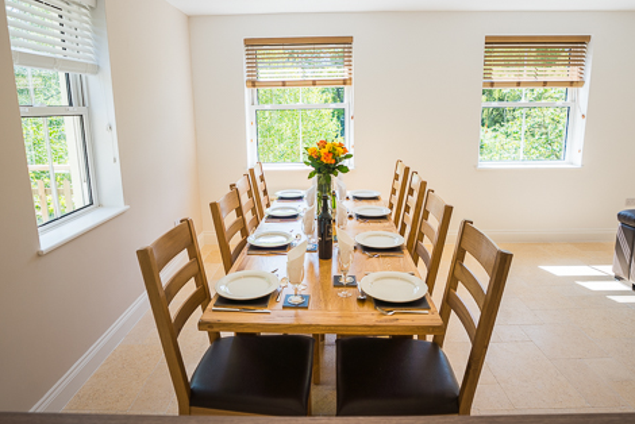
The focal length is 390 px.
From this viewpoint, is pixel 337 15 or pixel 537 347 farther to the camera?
pixel 337 15

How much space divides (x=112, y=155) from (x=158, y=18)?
4.28ft

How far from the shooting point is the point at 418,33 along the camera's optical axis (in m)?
3.68

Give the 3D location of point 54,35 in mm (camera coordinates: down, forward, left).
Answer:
(-908, 1962, 1349)

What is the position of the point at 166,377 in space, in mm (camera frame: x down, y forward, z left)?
(877, 2189, 806)

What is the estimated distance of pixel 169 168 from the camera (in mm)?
3293

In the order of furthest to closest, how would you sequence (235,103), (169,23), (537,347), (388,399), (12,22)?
(235,103), (169,23), (537,347), (12,22), (388,399)

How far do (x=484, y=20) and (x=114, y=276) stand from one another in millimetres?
3805

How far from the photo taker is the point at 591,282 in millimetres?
3210

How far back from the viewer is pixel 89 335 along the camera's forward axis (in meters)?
2.22

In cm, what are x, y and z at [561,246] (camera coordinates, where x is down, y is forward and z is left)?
(34, 404, -248)

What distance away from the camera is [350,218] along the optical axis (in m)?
2.44

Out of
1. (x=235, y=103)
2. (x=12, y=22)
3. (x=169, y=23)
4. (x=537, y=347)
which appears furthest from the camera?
(x=235, y=103)

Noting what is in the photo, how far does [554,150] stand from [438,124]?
1354mm

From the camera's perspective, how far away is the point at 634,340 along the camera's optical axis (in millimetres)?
2452

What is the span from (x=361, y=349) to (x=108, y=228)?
5.44 feet

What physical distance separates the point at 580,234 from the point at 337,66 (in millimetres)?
3079

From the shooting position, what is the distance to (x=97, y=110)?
237 centimetres

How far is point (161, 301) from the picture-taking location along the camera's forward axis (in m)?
1.28

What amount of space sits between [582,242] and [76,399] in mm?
4542

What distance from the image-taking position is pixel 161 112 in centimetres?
309

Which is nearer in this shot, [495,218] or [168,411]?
[168,411]

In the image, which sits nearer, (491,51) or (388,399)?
(388,399)
